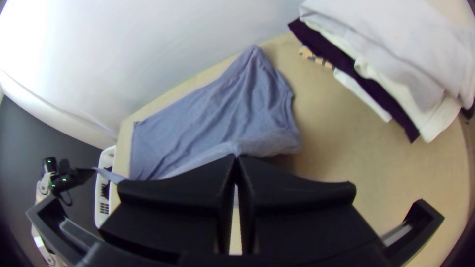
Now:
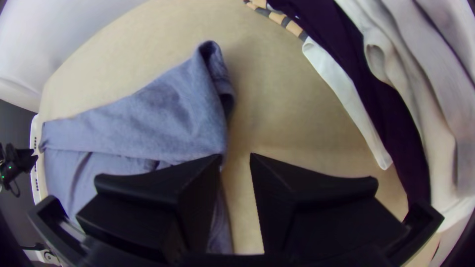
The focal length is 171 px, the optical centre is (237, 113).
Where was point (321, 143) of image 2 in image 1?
[351, 116]
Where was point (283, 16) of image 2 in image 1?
[322, 59]
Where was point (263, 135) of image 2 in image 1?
[323, 117]
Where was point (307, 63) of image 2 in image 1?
[337, 81]
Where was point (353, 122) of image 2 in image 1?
[365, 103]
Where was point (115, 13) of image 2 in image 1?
[198, 64]
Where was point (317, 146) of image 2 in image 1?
[349, 117]
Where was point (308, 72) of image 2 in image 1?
[338, 85]
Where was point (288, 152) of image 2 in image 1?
[336, 123]
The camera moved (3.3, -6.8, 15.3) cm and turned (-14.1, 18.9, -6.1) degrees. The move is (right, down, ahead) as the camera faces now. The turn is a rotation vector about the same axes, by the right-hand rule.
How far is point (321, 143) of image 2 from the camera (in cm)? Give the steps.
In image 1: (351, 116)
Lens distortion: too large to triangulate
Depth by eye ≈ 12.5 cm
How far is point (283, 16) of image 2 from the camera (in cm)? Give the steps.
In image 1: (322, 59)
Lens distortion: too large to triangulate
Depth by eye ≈ 14.9 cm
